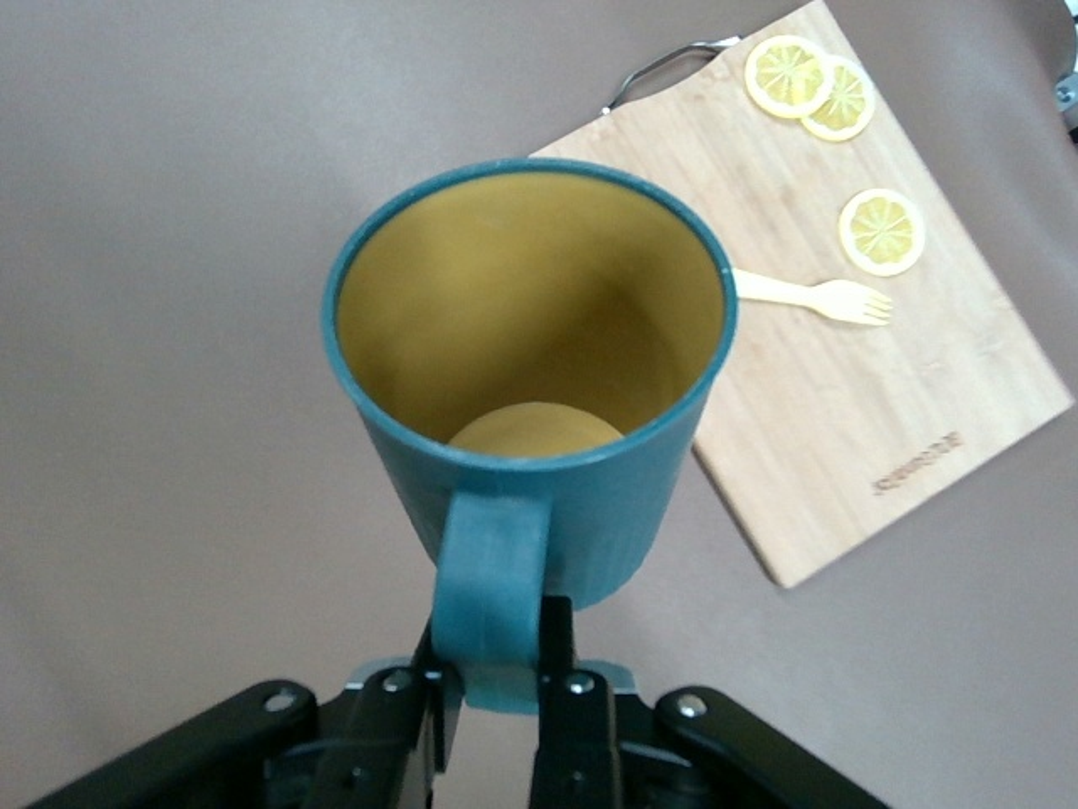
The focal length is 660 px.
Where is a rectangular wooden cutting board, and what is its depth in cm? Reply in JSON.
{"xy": [836, 425], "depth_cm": 42.8}
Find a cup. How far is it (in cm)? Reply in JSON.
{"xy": [529, 312], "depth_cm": 18.5}
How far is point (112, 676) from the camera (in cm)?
40.4
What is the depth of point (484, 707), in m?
0.148
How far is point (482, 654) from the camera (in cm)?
11.6
